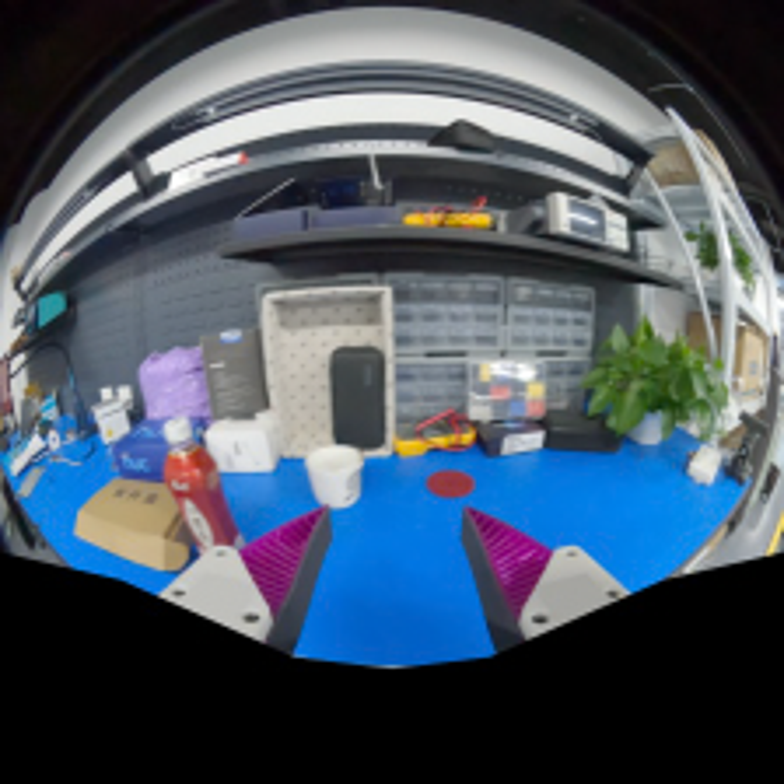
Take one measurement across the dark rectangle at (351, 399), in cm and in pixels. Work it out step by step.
Real size: about 9.9 cm
Opposite edges: (334, 399), (383, 399)
Apparent size = 383 - 334 = 49 px
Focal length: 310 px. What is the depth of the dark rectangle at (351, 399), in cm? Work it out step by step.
Distance from the camera = focal length * real size / apparent size = 310 * 9.9 / 49 = 62.6 cm
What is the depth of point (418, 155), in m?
0.50
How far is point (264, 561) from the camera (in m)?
0.09
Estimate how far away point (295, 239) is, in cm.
47.7
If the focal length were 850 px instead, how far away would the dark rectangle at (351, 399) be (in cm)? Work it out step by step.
Distance from the camera = focal length * real size / apparent size = 850 * 9.9 / 49 = 171.7 cm
